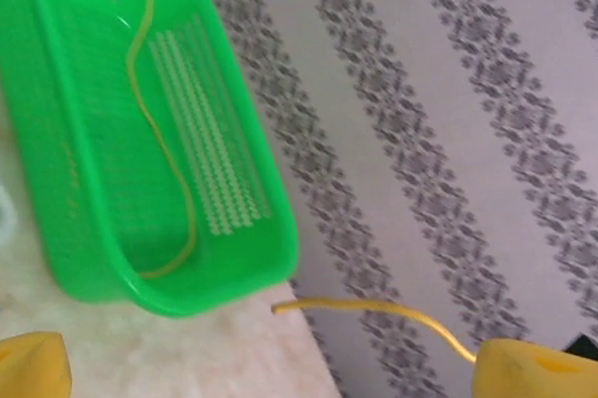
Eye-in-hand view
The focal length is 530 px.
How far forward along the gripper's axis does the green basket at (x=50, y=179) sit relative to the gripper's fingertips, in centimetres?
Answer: 26.1 centimetres.
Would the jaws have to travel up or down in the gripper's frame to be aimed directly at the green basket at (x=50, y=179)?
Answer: Down.
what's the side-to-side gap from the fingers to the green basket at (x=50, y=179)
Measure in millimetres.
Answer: Left 157 millimetres.
